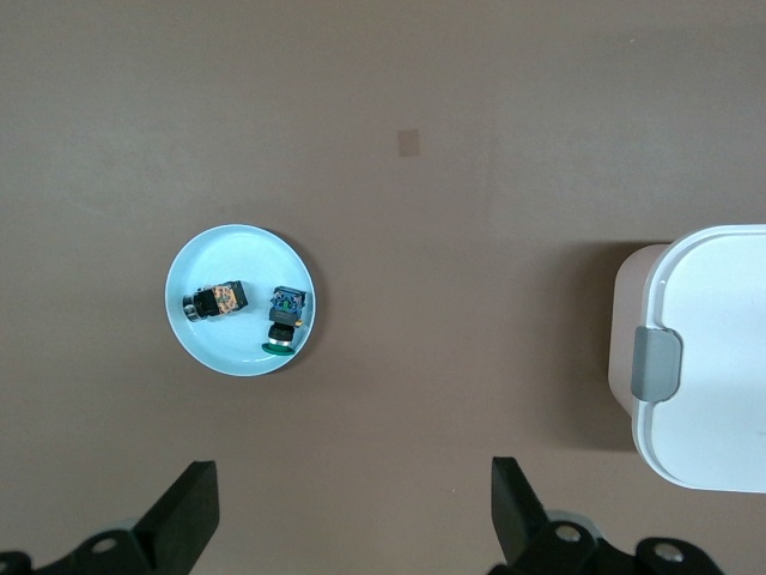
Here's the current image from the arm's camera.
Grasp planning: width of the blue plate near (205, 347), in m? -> 0.186 metres wide.
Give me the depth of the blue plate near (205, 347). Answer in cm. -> Looks like 57.7 centimetres.
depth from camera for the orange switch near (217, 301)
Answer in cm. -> Its depth is about 54.4 centimetres.
